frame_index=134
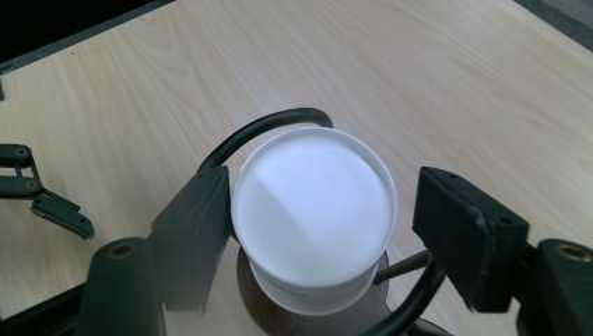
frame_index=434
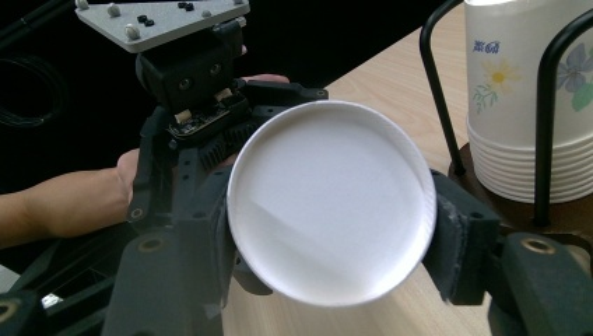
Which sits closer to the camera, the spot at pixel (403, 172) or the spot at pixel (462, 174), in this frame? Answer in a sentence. Of the spot at pixel (403, 172) and the spot at pixel (462, 174), the one in front from the camera's view is the spot at pixel (403, 172).
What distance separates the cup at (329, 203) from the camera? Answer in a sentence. From where the picture was taken, the cup at (329, 203) is about 9 cm away.
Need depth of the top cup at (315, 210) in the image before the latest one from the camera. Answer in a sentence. Relative to the camera, the top cup at (315, 210) in the image before the latest one sits at a depth of 10 cm.
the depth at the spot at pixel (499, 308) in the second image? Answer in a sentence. The camera sees the spot at pixel (499, 308) in the second image at a depth of 7 cm.
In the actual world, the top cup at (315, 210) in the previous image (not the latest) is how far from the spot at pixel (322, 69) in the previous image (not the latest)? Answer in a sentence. Measured in 3D, the distance from the top cup at (315, 210) in the previous image (not the latest) to the spot at pixel (322, 69) in the previous image (not the latest) is 23 cm.
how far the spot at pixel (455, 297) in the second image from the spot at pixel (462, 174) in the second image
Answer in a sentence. The vector from the spot at pixel (455, 297) in the second image to the spot at pixel (462, 174) in the second image has a length of 17 cm.
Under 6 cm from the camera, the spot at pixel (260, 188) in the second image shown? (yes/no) no
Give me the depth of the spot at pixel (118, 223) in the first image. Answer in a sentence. Relative to the camera, the spot at pixel (118, 223) in the first image sits at a depth of 25 cm.
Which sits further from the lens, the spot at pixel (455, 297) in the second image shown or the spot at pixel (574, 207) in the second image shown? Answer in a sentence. Looking at the spot at pixel (574, 207) in the second image shown and the spot at pixel (455, 297) in the second image shown, the one further back is the spot at pixel (574, 207) in the second image shown.
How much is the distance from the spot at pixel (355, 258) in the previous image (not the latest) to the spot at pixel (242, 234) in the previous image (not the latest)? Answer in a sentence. A straight line from the spot at pixel (355, 258) in the previous image (not the latest) to the spot at pixel (242, 234) in the previous image (not the latest) would be 4 cm long.
